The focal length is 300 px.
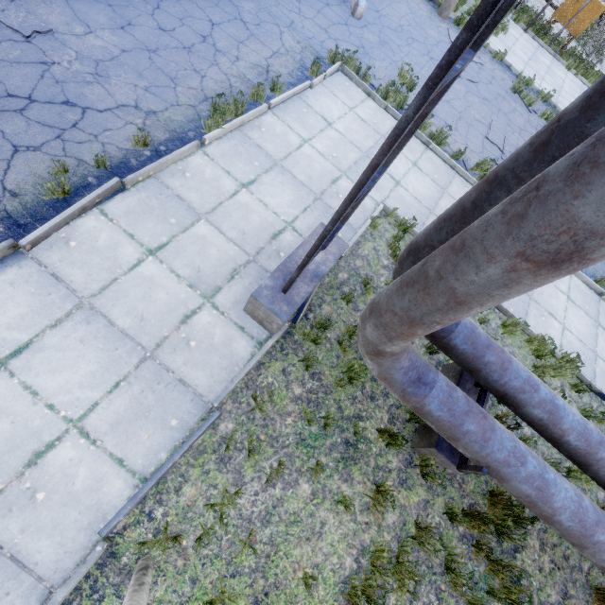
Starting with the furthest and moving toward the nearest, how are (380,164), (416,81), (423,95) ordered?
(416,81) > (380,164) > (423,95)

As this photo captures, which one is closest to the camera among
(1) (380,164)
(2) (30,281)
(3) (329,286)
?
(1) (380,164)

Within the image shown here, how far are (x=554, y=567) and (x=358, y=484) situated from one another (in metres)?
3.43

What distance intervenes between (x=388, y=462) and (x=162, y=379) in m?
3.25

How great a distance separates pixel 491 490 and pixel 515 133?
11050 mm

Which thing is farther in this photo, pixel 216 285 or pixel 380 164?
pixel 216 285

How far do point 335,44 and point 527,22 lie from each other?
15156 millimetres

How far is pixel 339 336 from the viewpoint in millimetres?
4754

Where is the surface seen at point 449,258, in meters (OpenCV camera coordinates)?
(1.03, -0.31, 2.12)

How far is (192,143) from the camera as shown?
5023mm

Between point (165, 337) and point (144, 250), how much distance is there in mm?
1280

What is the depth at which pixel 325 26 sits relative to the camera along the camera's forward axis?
8.42m

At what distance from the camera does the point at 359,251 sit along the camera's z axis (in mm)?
5594

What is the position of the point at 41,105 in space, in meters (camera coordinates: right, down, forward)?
(-3.87, -2.92, 4.48)

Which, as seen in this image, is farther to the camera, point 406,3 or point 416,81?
point 406,3

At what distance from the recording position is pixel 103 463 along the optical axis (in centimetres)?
316

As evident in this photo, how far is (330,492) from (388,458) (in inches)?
39.0

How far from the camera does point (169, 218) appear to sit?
177 inches

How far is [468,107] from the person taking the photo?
9664mm

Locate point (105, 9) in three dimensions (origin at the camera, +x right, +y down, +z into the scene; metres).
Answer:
(-3.72, -5.52, 5.70)

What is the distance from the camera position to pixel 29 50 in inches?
188

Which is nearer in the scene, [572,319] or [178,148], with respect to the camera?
[178,148]

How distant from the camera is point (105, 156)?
14.9 ft
